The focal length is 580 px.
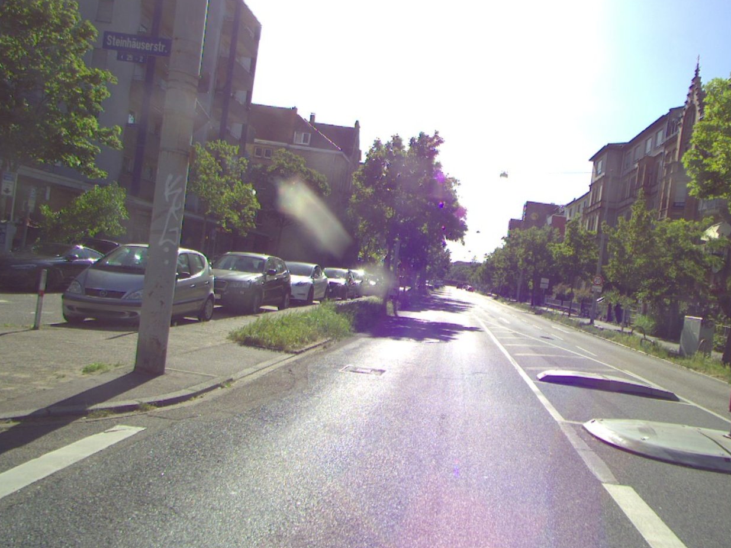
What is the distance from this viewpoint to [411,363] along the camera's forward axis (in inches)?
410

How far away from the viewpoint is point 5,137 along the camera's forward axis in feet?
73.4

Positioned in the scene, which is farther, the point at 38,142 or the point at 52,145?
the point at 38,142

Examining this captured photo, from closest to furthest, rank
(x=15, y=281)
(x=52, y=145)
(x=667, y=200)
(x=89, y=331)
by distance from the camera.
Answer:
(x=89, y=331) < (x=15, y=281) < (x=52, y=145) < (x=667, y=200)

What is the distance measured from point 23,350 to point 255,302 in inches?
332

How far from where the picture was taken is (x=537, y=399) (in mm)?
8090

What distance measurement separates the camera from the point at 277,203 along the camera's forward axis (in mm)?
51436

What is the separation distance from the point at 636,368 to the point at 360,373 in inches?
358

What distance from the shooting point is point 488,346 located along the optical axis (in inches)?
591

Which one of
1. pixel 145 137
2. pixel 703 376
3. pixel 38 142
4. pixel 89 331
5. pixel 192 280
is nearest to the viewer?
pixel 89 331

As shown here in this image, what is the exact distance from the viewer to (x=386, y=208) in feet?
86.5

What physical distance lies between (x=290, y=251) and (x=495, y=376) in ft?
181

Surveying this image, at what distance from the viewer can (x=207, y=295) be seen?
1370 cm

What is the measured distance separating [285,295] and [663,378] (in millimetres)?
11251

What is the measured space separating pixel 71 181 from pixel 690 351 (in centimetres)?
2877

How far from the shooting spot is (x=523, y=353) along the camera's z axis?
46.3ft

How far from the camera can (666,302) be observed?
3377 centimetres

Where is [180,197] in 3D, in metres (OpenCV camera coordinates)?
(-2.07, -0.84, 7.03)

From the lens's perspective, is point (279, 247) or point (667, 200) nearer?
point (667, 200)

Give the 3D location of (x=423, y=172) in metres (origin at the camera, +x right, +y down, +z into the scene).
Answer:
(2.60, -4.30, 25.73)

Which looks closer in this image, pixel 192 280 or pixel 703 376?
pixel 192 280

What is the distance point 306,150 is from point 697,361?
170 ft

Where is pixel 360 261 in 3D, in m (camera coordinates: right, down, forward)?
(-0.36, -1.31, 63.71)
